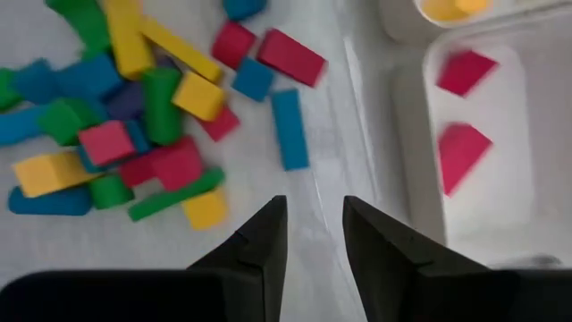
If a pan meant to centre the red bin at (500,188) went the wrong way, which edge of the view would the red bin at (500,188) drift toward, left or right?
right
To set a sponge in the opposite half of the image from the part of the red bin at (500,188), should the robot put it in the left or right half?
left
